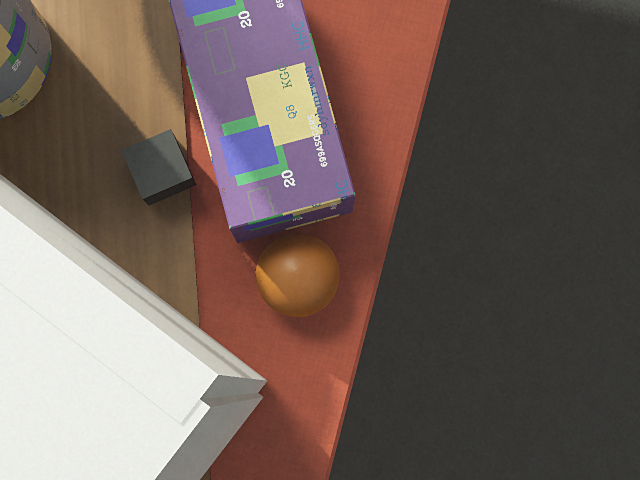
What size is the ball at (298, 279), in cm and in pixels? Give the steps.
Real size ≈ 4.2 cm
Endpoints: (298, 233), (298, 316)
Size in pixels = 316 − 233 = 83 px
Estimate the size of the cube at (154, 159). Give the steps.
Real size ≈ 3.2 cm
Endpoints: (146, 139), (170, 195)
Size in pixels = √((170 − 146)² + (195 − 139)²) = 61 px
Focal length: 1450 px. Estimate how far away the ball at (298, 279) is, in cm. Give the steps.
Depth = focal length × real size ÷ size in pixels = 1450 × 4.2 ÷ 83 = 73.4 cm
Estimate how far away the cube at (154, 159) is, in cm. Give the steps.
Depth = focal length × real size ÷ size in pixels = 1450 × 3.2 ÷ 61 = 76.1 cm
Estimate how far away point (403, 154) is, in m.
0.767
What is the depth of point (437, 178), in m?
1.653
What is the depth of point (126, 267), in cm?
75.8
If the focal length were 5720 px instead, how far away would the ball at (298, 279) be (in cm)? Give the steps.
Depth = focal length × real size ÷ size in pixels = 5720 × 4.2 ÷ 83 = 289.4 cm
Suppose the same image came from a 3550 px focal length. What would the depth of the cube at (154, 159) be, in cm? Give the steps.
Depth = focal length × real size ÷ size in pixels = 3550 × 3.2 ÷ 61 = 186.2 cm
